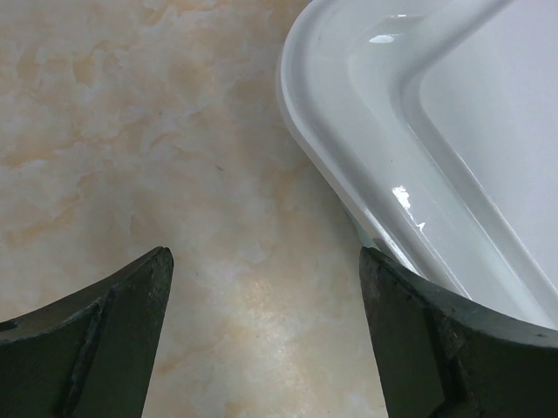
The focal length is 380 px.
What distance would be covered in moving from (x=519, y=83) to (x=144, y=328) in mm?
147

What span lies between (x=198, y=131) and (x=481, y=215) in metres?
0.20

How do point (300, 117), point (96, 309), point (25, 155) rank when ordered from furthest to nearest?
point (25, 155) → point (300, 117) → point (96, 309)

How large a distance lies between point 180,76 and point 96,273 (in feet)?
0.51

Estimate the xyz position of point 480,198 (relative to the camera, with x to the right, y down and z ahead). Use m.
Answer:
(0.067, -0.004, 0.127)

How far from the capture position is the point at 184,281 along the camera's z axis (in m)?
0.27

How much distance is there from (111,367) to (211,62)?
23.4cm

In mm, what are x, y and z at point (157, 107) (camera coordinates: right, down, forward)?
(-88, -73, 267)

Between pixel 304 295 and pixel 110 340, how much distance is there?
208 millimetres

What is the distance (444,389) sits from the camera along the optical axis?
81mm

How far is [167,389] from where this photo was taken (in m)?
0.27

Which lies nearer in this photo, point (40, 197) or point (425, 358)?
point (425, 358)

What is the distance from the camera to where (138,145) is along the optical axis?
0.27m

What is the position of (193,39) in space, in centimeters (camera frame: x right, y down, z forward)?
(-6.2, -12.3, 27.0)

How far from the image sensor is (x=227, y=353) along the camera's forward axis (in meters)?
0.28

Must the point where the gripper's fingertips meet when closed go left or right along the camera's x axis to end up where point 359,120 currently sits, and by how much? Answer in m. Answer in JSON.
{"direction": "right", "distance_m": 0.032}

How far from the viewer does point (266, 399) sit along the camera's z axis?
0.924 ft

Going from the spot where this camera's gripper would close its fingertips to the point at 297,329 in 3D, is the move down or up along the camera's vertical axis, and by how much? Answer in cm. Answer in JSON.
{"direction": "down", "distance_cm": 7.2}

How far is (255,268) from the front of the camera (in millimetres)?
279

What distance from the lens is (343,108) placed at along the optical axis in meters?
0.12

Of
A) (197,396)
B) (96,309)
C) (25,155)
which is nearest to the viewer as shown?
(96,309)

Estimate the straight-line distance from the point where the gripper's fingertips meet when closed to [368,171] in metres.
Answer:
0.05

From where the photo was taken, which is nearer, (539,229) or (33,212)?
(539,229)

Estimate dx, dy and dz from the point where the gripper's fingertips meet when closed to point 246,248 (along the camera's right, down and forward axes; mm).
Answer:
(-18, 10, 129)

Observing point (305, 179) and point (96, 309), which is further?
point (305, 179)

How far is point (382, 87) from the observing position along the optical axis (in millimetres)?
123

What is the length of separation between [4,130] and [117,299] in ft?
0.75
